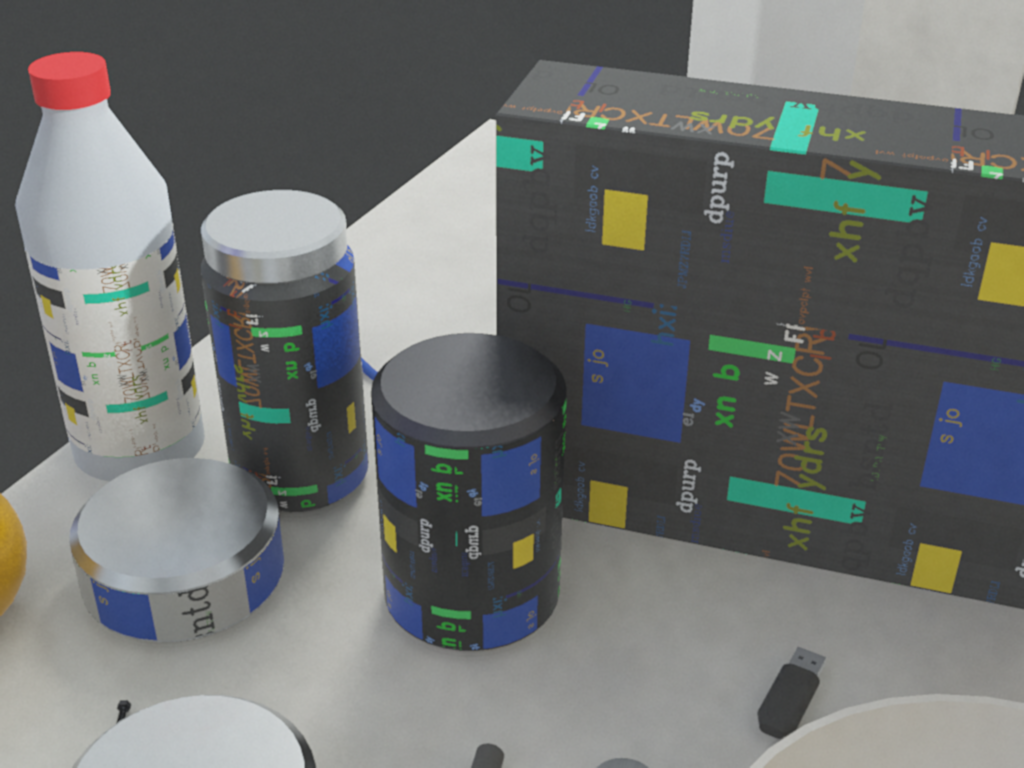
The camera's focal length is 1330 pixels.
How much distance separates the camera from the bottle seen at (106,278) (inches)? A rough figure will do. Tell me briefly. I'd say 22 in.
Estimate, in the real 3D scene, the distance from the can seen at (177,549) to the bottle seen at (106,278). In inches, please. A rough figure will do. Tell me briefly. The distance is about 5 in.
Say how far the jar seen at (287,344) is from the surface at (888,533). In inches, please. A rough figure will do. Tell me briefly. roughly 10 in
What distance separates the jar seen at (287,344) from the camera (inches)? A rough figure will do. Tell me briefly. Looks like 22 in.
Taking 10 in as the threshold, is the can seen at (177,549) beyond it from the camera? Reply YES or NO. YES
